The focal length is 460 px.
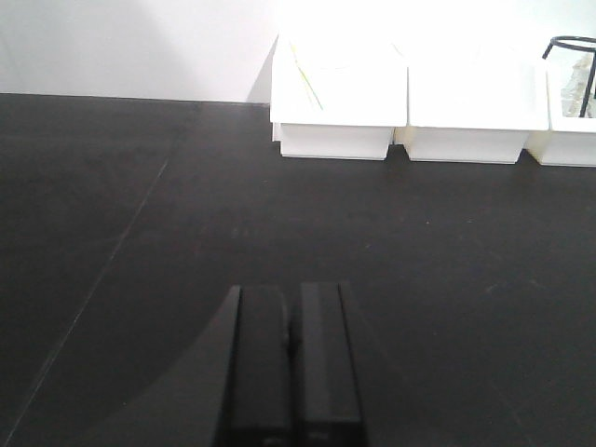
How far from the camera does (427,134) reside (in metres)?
0.536

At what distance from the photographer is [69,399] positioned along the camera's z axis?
0.272m

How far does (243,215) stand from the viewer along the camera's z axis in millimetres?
447

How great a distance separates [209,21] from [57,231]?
1.353 feet

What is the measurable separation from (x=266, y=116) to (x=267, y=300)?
0.601m

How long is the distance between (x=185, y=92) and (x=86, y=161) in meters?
0.252

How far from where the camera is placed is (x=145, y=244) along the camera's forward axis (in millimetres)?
403

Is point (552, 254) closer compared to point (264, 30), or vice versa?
point (552, 254)

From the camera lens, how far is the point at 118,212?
1.463ft

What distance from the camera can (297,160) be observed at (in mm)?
554

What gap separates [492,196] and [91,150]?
0.468 meters

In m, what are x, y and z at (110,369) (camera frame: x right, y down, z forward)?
(-0.113, 0.104, 0.290)

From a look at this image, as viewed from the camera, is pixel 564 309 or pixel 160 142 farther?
pixel 160 142

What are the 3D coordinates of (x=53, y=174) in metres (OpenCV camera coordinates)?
(-0.261, -0.031, 0.512)

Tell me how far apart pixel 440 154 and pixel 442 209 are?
11.1 cm

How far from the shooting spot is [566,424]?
0.268 metres

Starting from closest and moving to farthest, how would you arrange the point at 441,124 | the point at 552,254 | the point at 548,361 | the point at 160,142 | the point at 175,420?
the point at 175,420
the point at 548,361
the point at 552,254
the point at 441,124
the point at 160,142

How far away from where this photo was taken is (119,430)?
0.064 m

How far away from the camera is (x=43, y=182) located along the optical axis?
0.496 meters

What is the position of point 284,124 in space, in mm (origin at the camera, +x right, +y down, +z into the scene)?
(-6, -91, 534)

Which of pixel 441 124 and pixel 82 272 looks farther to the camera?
pixel 441 124

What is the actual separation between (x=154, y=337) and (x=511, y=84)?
1.553ft

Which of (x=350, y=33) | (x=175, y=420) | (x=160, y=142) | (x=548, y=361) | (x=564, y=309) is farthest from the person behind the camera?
(x=350, y=33)
